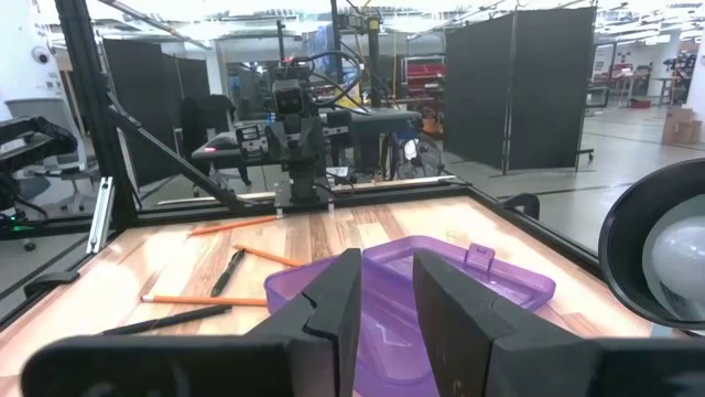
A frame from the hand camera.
Prompt: How far away does point (422,303) sit from the point where this was shot? Roughly is fine. Spell it out.
Response: nine centimetres

Prompt: Is point (476,265) in excess of 100 centimetres from the lens? Yes or no?
Response: no

Prompt: What distance separates point (125,119) from the camera? Roughly is fine. Spell it out.
Response: sixty-six centimetres

Prompt: In this picture, how far from the camera is point (56,242)? Roughly is fine. Spell it out.
Response: sixty-seven centimetres

Prompt: how far away is point (468,78) from the camera in this shot
Roughly is fine. Spell it out.
Response: four hundred nineteen centimetres

